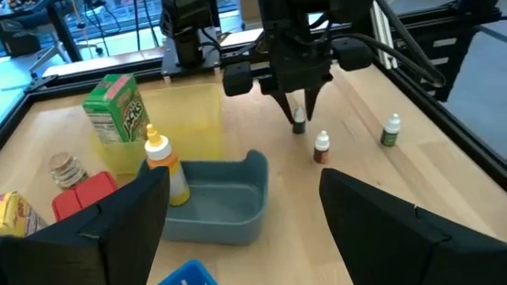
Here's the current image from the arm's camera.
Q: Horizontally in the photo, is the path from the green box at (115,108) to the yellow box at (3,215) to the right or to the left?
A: left
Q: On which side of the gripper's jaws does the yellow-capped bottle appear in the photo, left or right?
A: left
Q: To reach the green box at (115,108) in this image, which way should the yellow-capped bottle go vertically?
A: up
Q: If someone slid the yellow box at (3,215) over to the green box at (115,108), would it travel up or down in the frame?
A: up
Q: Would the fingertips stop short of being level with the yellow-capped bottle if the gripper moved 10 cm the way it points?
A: yes
